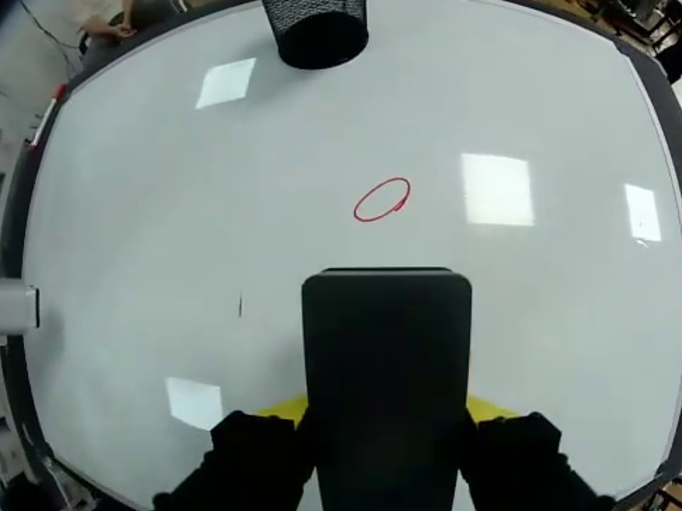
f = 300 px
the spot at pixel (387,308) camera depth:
3.1 inches
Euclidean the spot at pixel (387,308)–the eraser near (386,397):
1.0 inches
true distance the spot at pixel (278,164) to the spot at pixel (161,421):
9.2 inches
